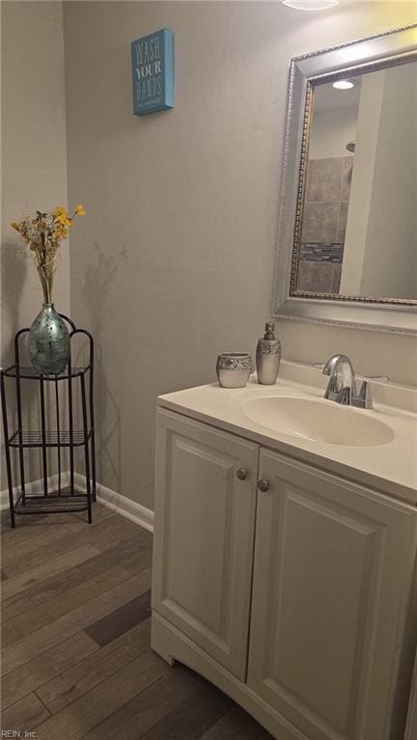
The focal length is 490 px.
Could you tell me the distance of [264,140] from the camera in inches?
60.9

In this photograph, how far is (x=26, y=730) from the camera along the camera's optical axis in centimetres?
125

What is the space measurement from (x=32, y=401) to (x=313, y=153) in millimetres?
1694

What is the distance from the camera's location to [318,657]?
1050 millimetres

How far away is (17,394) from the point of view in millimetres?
2146

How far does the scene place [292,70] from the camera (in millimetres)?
1436

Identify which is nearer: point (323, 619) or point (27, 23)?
point (323, 619)

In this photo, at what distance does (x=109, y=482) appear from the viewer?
7.84 feet

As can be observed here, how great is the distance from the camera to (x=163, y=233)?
1.91 m

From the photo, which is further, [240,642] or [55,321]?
[55,321]

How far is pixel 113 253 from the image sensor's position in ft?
7.01

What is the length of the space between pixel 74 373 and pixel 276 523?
4.32ft

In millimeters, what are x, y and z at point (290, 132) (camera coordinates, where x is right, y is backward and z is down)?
(245, -1467, -714)

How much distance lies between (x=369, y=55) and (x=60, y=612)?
1946mm

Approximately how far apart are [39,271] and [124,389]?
2.04 ft

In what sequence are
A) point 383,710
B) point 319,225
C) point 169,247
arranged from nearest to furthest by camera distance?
1. point 383,710
2. point 319,225
3. point 169,247

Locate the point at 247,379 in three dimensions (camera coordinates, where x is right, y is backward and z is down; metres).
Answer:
(0.12, -1.50, 0.03)

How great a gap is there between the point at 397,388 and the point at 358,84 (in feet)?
2.73

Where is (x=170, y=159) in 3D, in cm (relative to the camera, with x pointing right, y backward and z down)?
(-14, -184, -79)

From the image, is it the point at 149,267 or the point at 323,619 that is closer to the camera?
the point at 323,619

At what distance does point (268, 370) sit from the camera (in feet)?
4.91

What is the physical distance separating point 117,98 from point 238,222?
86 cm

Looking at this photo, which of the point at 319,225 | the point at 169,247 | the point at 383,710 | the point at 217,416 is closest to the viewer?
the point at 383,710
